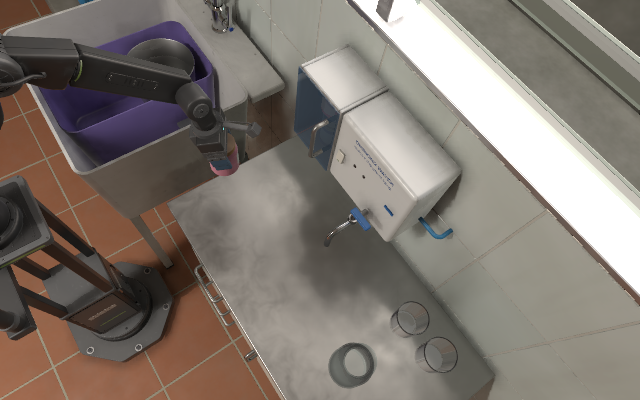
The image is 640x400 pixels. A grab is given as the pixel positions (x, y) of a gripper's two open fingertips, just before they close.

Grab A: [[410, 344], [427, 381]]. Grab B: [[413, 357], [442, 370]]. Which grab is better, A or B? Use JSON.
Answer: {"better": "B", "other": "slips"}

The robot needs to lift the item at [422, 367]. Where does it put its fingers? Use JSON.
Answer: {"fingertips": [[417, 341], [433, 378]]}

